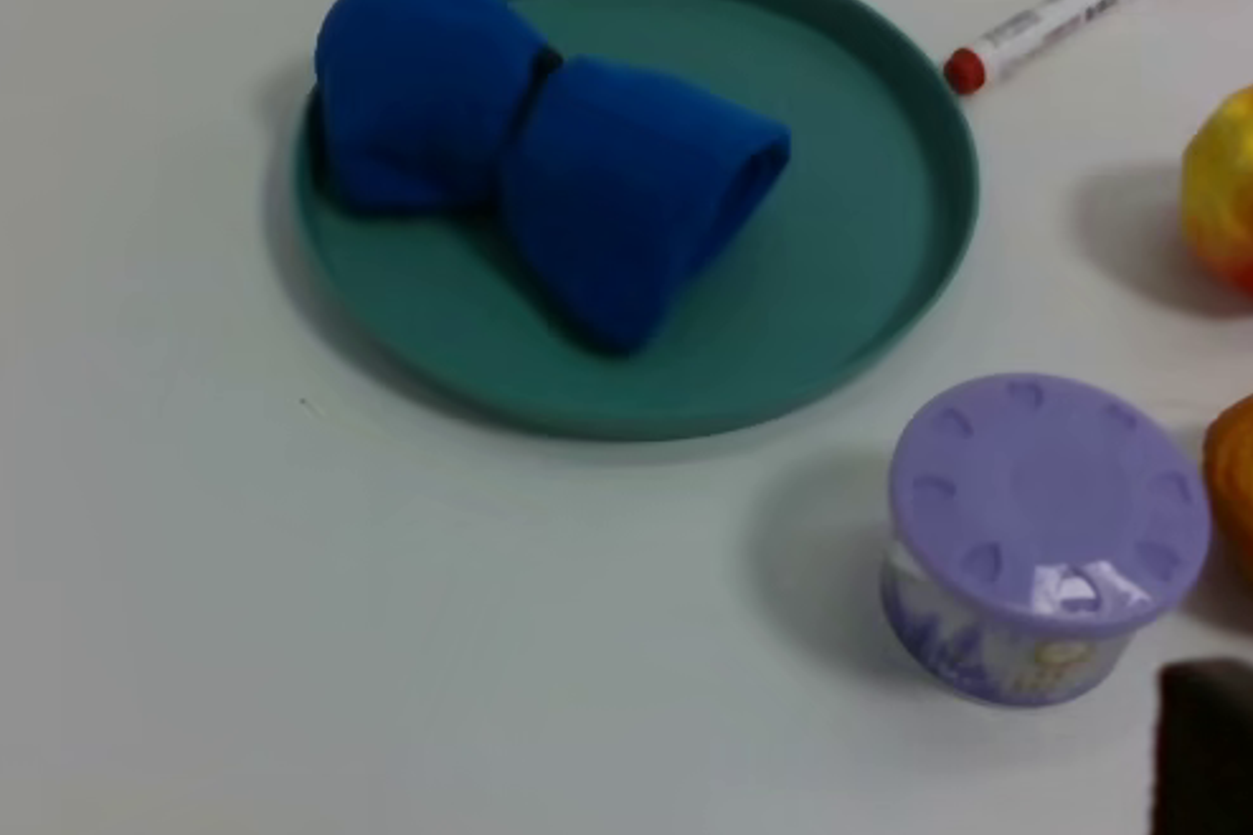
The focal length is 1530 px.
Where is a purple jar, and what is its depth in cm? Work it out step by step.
Position in the image: (1043, 534)
Edge pixels: (906, 650), (1143, 414)
Size in the image = √((1143 − 906)² + (650 − 414)²) = 334 px
Physical size ≈ 8.6 cm
Depth = focal length × physical size / size in the image = 1530 × 8.6 / 334 = 39.4 cm
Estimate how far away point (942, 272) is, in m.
0.491
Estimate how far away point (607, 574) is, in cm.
42.4
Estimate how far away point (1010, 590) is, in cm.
36.4
